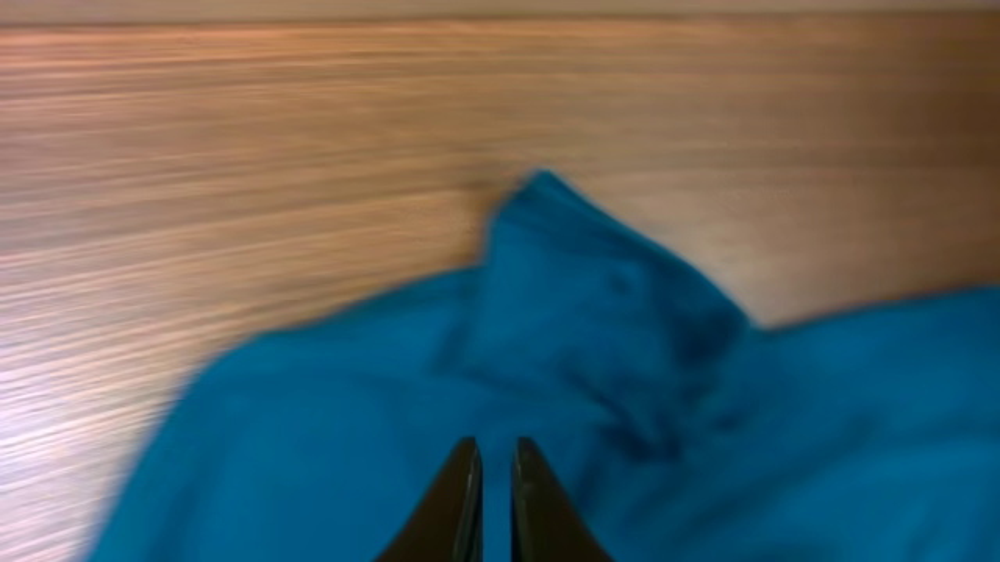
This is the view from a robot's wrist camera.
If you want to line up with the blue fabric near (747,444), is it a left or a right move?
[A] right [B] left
A
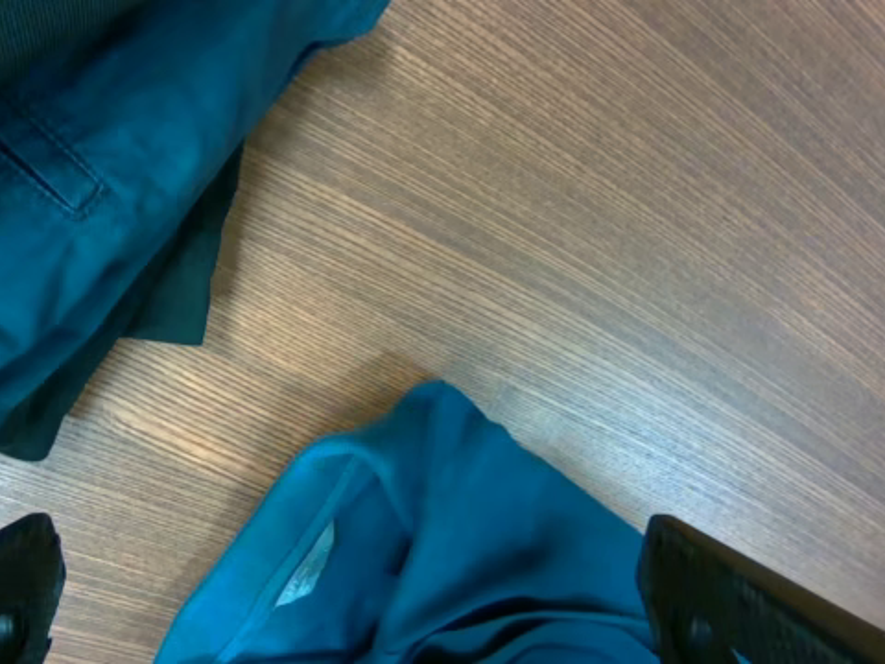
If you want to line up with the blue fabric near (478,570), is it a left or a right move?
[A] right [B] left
A
